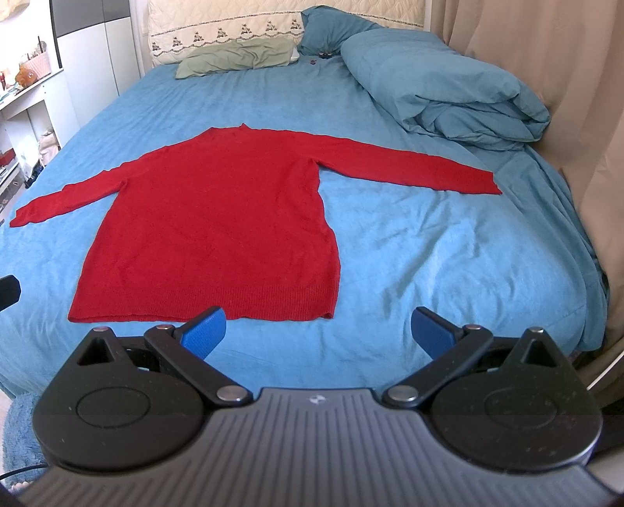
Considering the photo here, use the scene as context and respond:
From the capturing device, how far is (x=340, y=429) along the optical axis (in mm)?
49

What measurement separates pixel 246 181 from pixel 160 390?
544mm

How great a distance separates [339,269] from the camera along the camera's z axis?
420mm

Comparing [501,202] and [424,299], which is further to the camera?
[501,202]

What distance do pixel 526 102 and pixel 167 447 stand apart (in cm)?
90.5

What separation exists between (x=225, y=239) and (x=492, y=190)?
1.885 ft

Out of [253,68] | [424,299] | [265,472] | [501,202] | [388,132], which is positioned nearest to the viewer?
[265,472]

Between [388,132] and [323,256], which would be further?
[388,132]

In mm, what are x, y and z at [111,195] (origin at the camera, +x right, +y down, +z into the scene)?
(-480, -125, 551)

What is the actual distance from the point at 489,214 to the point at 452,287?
0.234m

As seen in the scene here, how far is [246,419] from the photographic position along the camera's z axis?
51 millimetres

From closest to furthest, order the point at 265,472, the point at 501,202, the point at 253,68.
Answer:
the point at 265,472, the point at 501,202, the point at 253,68

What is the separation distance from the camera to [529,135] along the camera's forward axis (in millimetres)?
633

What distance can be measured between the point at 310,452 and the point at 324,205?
0.497m

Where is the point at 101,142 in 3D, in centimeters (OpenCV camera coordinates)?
(-75.7, -37.1, 76.5)

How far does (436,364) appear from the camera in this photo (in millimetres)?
69

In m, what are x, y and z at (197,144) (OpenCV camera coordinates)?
(-0.302, -0.264, 0.663)

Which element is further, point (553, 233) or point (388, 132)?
point (388, 132)

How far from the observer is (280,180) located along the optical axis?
561mm

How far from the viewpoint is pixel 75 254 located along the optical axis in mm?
426

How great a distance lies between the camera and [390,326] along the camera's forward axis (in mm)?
360

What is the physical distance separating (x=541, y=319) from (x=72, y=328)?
73.9 centimetres

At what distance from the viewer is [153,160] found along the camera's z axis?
618mm
